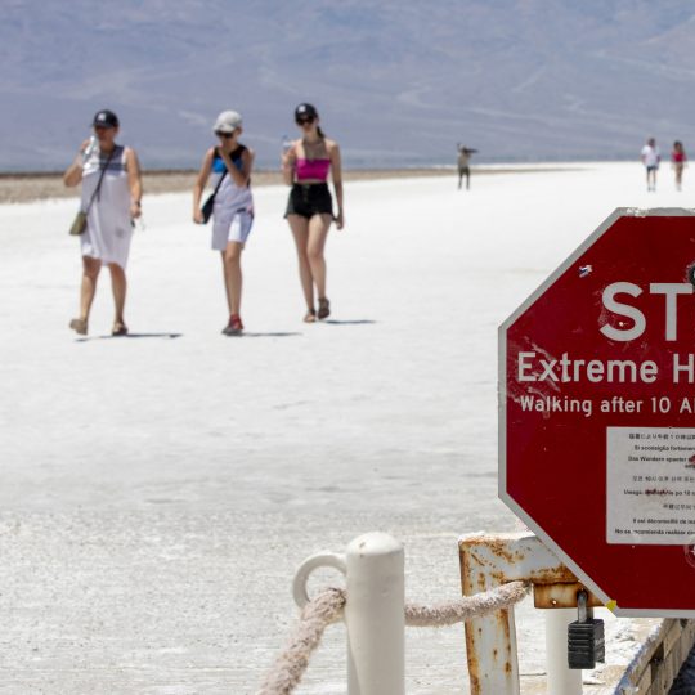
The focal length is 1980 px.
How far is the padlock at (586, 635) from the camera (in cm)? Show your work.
Edges: (585, 591), (585, 670)
True span ≈ 15.3 cm
Span in pixels = 670 − 591 = 79 px
Depth = focal length × true span ÷ span in pixels = 1980 × 15.3 ÷ 79 = 383.5 cm
